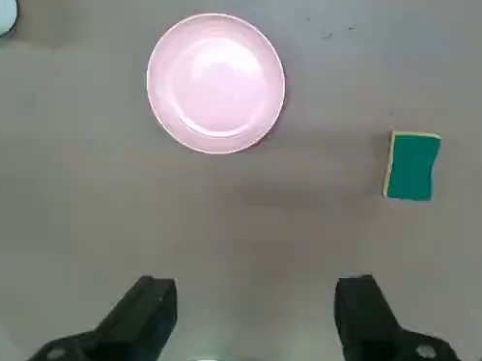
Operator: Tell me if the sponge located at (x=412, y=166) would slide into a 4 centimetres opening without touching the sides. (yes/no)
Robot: no
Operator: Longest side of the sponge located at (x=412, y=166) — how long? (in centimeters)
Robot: 10.2 centimetres
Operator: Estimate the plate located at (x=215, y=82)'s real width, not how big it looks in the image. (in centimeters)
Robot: 20.0 centimetres
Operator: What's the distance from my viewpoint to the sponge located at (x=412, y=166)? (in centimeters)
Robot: 55.8 centimetres
